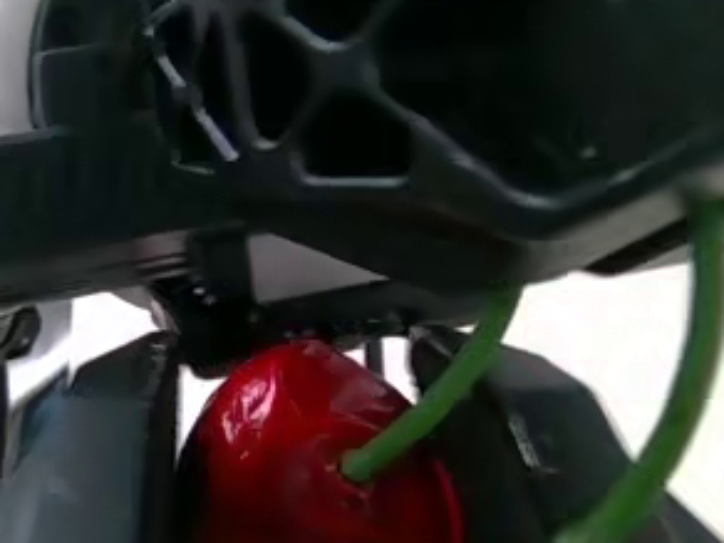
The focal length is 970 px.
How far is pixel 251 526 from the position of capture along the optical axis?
0.077m

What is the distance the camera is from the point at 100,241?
97mm

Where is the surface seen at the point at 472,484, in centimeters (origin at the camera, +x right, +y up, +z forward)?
(0.8, -1.6, 7.6)

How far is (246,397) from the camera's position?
0.264ft

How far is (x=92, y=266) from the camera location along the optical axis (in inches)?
3.85

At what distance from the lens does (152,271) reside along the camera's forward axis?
0.327ft

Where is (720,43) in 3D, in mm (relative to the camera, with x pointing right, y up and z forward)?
(19, 12, 56)

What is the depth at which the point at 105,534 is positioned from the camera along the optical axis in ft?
0.200

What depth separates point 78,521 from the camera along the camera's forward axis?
0.062 m

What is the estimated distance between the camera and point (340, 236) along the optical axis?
7.3 cm

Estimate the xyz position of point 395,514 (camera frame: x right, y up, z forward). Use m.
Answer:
(0.002, -0.019, 0.076)

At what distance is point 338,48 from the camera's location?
0.064 metres
